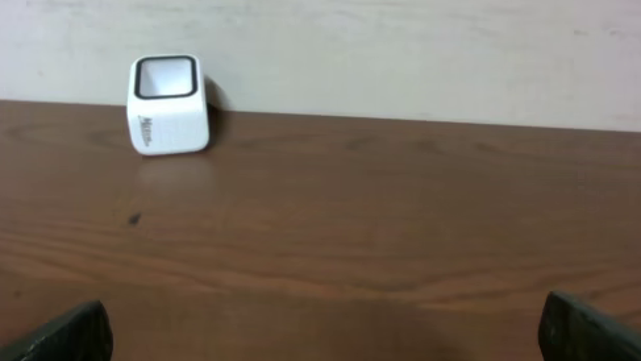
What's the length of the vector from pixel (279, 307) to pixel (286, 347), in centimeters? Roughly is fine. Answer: 3 cm
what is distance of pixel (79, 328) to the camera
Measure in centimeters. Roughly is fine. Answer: 8 cm
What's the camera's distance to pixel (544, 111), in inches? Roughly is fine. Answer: 22 in
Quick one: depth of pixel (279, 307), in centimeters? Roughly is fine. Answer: 31 cm
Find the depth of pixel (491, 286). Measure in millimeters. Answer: 333 mm
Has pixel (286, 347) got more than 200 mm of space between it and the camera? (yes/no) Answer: yes
